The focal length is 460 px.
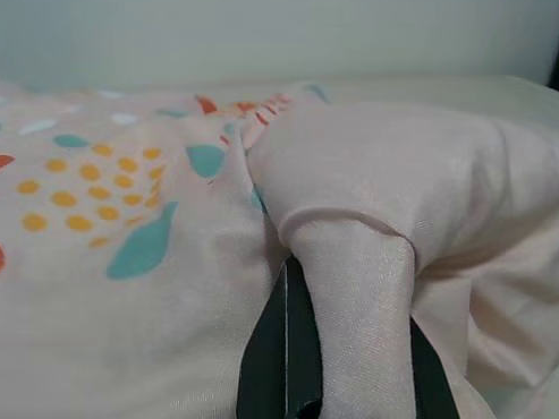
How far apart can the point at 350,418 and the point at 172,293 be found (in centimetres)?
5.6

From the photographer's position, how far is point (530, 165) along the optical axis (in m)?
0.121

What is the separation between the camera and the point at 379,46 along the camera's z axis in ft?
3.206

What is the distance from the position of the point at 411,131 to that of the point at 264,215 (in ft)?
0.142

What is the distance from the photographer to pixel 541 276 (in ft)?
0.425

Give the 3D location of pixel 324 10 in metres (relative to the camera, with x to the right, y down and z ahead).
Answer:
(0.091, -0.401, 0.911)

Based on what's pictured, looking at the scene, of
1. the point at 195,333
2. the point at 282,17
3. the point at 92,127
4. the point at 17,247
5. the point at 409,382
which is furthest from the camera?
the point at 282,17

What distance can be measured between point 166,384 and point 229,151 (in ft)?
0.223

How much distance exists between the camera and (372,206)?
0.082m

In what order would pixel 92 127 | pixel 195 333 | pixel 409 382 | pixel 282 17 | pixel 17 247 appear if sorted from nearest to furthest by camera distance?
1. pixel 409 382
2. pixel 195 333
3. pixel 17 247
4. pixel 92 127
5. pixel 282 17

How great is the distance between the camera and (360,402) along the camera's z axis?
69 millimetres

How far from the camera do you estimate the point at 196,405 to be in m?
0.087

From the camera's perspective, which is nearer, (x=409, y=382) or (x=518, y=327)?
(x=409, y=382)

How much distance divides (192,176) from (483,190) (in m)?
0.089

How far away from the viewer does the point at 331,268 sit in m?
0.074

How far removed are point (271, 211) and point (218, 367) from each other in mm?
34

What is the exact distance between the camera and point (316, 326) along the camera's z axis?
0.074 meters

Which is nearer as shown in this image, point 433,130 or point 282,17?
point 433,130

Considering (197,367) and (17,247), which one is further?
(17,247)

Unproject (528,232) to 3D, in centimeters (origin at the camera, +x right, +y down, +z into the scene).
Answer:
(7.0, 0.7, 12.7)

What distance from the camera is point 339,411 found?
69 millimetres

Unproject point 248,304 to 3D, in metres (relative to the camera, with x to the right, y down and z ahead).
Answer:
(-0.007, 0.021, 0.102)

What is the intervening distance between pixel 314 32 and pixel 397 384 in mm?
942
